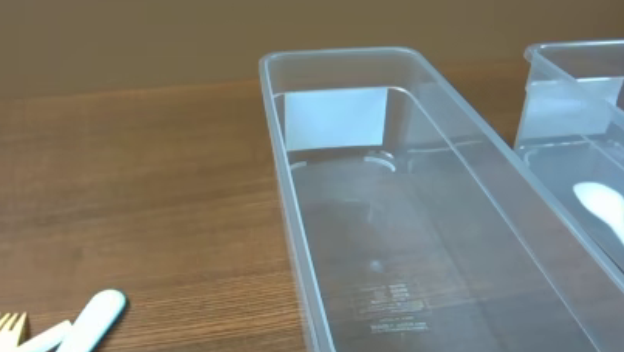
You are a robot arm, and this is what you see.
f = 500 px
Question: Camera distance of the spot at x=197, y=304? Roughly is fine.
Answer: Depth: 32 centimeters.

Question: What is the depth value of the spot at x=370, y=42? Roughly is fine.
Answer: Somewhere near 62 centimeters.

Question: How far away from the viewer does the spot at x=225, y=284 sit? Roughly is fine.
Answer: Estimated at 33 centimeters.

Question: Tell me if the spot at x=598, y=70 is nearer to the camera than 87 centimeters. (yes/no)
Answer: Yes

